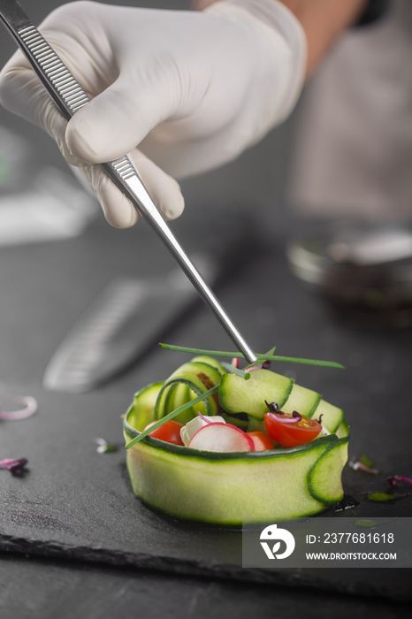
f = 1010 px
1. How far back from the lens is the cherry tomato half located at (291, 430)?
Its depth is about 440 mm.
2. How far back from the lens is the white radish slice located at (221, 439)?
Its depth is about 442 mm.
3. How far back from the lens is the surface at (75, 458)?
Its depth is about 518 mm.
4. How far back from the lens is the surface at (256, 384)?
Its depth is about 455 mm.
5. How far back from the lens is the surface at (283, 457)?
Its depth is about 438 mm.
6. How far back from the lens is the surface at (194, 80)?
Its depth is about 510 mm.
